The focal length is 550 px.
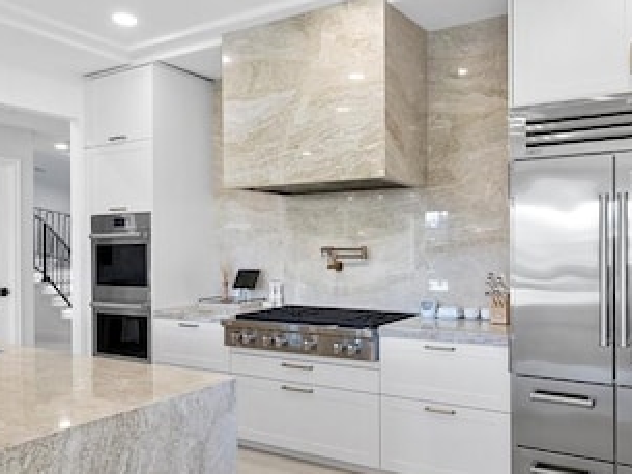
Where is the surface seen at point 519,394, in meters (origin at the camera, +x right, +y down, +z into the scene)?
(0.99, 0.75, 2.48)

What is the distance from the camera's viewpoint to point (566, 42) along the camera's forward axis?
237cm

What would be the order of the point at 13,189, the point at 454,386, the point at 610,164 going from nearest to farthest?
1. the point at 610,164
2. the point at 454,386
3. the point at 13,189

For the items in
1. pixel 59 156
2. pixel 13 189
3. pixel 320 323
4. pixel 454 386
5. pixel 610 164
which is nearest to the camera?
pixel 610 164

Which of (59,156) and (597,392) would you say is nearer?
(597,392)

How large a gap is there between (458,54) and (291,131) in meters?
1.17

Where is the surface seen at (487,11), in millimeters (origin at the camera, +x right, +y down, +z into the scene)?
(1042, -1345, 3121)

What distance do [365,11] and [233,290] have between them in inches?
92.9

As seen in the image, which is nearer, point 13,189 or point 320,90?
point 320,90

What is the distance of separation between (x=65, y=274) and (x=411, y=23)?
8.19 m

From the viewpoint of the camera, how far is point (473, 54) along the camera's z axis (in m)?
3.31

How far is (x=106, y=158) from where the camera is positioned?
4549mm

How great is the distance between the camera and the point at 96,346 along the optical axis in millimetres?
4604

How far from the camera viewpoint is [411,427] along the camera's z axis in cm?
286

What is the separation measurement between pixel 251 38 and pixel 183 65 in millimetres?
938

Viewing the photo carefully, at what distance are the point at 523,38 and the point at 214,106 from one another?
2.86 meters

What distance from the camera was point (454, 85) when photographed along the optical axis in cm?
338

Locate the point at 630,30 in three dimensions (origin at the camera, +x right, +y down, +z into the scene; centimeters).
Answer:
(139, -91, 220)

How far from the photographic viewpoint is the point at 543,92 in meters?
2.43

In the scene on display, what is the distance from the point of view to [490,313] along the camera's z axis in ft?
9.78

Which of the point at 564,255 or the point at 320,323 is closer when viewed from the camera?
the point at 564,255

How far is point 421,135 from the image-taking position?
3.41m

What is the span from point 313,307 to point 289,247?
1.73 feet
